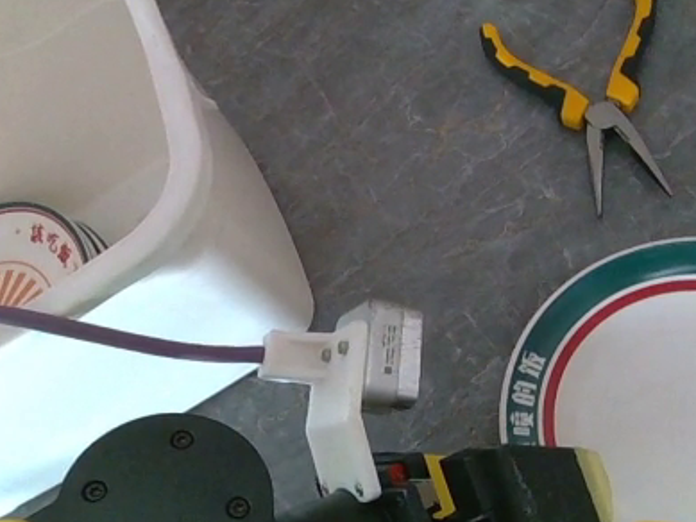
Point (485, 101) lies at roughly 440 mm from the camera.
The z-distance from the camera to point (29, 79) is 421 mm.
The real-world distance between point (485, 101) and point (120, 83) is approximately 230 mm.
A string stretched from point (585, 408) to point (29, 79) would measure 368 mm.
Along the camera's viewing axis, point (47, 242) is 454 mm out.
